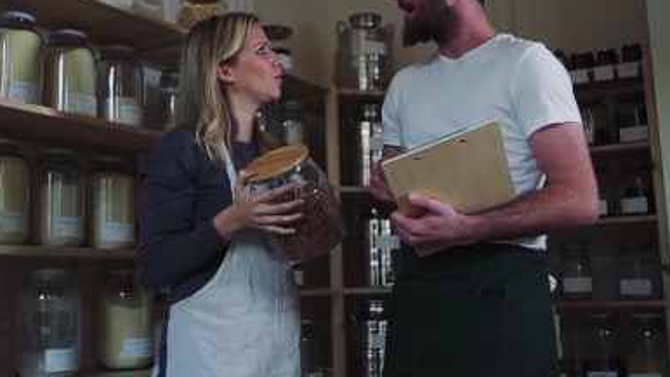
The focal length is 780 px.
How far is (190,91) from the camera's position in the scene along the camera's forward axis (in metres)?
1.61

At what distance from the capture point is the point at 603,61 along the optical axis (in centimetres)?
274

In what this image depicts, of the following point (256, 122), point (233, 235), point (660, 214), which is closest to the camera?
point (233, 235)

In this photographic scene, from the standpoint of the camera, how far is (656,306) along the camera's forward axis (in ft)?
8.84

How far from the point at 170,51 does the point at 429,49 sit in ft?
4.86

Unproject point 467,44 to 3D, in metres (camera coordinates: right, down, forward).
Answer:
(0.28, -0.31, 1.65)

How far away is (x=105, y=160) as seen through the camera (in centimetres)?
199

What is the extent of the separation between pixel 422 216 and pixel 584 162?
0.98 ft

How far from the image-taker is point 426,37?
1667 mm

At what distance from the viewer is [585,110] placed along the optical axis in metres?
2.83

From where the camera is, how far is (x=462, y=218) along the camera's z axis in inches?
54.8

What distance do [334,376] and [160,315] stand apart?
2.35ft

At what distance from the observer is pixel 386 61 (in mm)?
3026

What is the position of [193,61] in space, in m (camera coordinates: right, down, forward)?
(-0.30, -0.27, 1.63)

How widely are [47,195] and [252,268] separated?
0.66 m

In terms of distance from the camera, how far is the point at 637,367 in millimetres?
2602

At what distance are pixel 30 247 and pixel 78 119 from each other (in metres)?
0.31

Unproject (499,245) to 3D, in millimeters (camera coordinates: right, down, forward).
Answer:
(311, 108, 1503)

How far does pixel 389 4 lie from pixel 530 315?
2.27 meters

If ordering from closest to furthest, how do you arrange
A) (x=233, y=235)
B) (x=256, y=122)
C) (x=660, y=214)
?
(x=233, y=235)
(x=256, y=122)
(x=660, y=214)

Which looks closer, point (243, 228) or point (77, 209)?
point (243, 228)

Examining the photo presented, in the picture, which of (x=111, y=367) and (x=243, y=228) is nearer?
(x=243, y=228)
